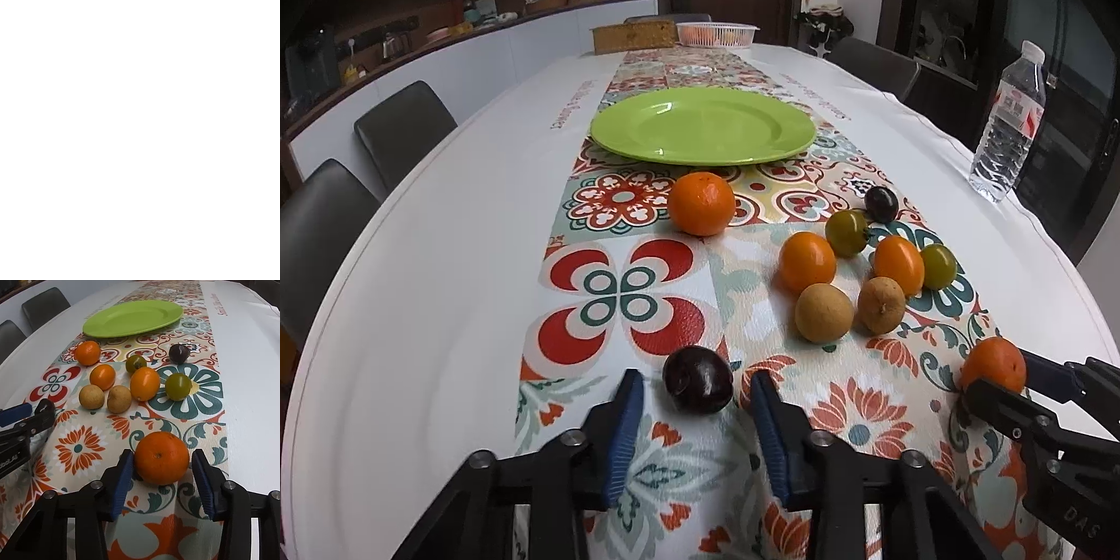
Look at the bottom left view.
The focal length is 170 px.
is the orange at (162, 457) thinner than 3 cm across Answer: no
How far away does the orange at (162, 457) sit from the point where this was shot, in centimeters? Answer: 10.8 cm
